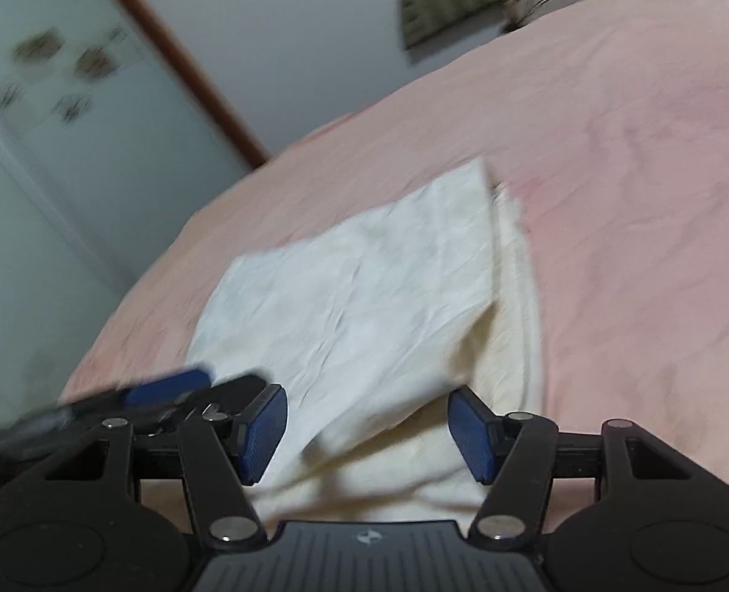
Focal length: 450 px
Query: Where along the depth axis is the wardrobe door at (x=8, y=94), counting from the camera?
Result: 0.941 meters
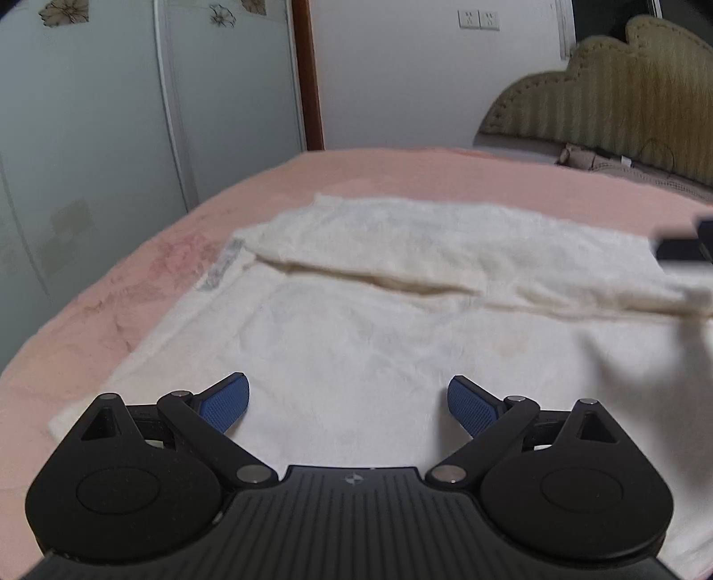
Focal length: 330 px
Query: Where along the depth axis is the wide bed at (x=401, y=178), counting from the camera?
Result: 0.506 meters
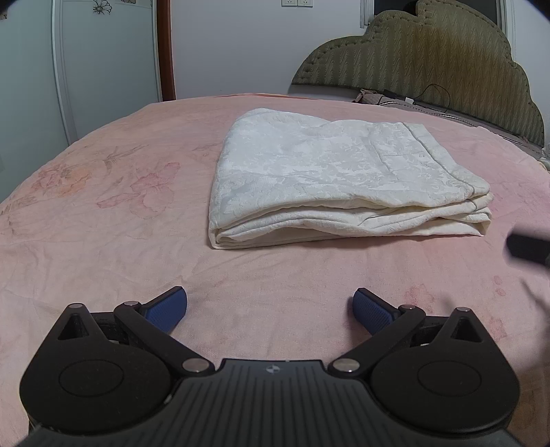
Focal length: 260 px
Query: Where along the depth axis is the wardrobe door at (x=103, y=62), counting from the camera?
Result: 0.752 meters
